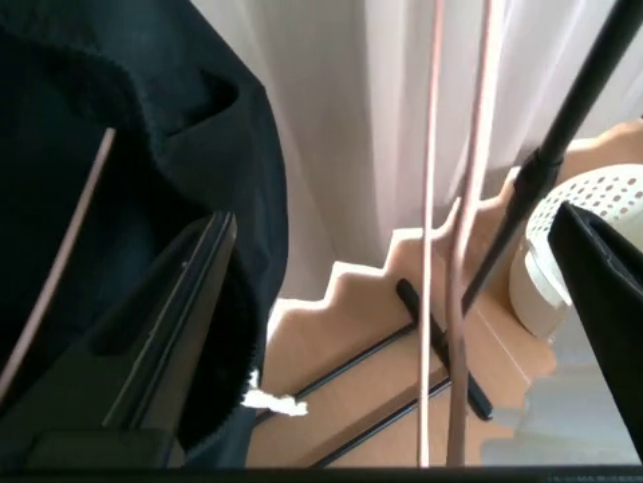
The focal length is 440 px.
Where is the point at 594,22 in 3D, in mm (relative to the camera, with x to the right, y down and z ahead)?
(509, -410, 770)

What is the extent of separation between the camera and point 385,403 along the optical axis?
112.8 cm

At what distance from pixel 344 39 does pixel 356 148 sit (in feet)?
0.748

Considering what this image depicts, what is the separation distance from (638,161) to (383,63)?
111.1 centimetres

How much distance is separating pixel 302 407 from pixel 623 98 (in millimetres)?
1232

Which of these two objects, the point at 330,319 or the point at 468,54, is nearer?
the point at 468,54

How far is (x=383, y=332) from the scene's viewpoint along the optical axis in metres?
1.213

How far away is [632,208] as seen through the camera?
1028 millimetres

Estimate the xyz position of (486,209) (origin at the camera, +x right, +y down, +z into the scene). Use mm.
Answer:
(510, -98, 1307)

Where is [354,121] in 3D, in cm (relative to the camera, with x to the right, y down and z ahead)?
(5.3, -18.9, 68.9)

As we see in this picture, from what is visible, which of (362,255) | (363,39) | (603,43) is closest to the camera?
(603,43)

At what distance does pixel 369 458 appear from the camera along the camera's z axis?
1073 millimetres

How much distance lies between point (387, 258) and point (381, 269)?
40mm

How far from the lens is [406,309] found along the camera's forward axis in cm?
122.9

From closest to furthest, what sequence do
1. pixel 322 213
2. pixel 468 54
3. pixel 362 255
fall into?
1. pixel 468 54
2. pixel 322 213
3. pixel 362 255

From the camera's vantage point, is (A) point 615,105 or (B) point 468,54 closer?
(B) point 468,54

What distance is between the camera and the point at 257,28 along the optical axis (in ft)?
1.744

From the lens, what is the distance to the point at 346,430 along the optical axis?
1.119 metres

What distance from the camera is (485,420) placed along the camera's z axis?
1066 mm

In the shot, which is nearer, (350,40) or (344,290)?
(350,40)

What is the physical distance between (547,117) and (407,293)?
581 millimetres

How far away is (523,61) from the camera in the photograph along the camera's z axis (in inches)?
31.13

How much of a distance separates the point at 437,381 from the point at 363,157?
0.654m
